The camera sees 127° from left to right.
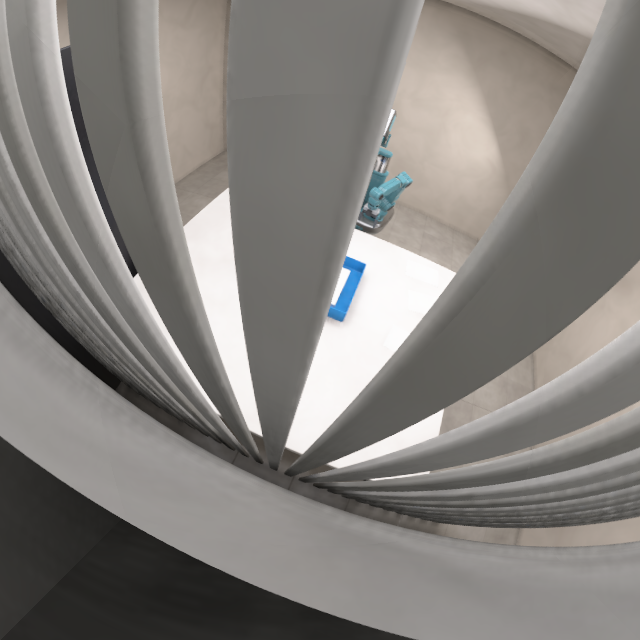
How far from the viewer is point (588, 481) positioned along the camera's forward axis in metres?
0.204

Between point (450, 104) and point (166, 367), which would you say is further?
point (450, 104)

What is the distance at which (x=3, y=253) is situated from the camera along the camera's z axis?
24.96 inches

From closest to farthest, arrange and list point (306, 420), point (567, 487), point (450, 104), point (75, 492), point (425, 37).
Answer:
point (75, 492)
point (567, 487)
point (306, 420)
point (425, 37)
point (450, 104)

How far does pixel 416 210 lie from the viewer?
3.528 meters

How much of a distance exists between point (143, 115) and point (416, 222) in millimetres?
3742

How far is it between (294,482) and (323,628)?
68.81 inches

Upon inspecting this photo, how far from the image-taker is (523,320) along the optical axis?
0.314 ft

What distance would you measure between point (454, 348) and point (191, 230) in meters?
1.952

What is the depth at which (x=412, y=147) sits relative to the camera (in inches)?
113.03

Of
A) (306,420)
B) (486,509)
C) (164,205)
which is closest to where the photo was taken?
(164,205)

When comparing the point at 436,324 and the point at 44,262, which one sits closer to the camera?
the point at 436,324

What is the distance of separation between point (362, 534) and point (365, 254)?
6.062ft

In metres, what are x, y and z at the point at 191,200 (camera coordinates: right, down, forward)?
(-1.536, -1.428, 3.006)

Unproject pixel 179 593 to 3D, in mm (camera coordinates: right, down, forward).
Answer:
(-92, 178, 110)

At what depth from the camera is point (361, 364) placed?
1.404 metres

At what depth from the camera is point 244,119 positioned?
7.6 centimetres

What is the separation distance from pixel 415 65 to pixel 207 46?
2445 mm

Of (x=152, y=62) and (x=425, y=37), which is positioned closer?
(x=152, y=62)

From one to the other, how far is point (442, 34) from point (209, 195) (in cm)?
323.1

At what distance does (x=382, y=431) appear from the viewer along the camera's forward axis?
0.256m

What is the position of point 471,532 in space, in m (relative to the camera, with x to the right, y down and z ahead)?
(1.149, 1.611, 1.551)

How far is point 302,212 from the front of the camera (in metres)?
0.100
